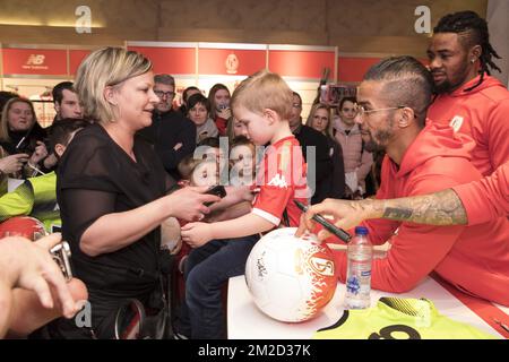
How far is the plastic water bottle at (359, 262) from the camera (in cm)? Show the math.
Endpoints: (361, 226), (357, 309)
Real size ≈ 30.6 cm
Size in the image = √((361 − 357)² + (309 − 226)²) = 83 px
Focal length ≈ 450 px
Depth = focal length × real size ÷ size in the image = 450 × 30.6 ÷ 83 = 165.9 cm
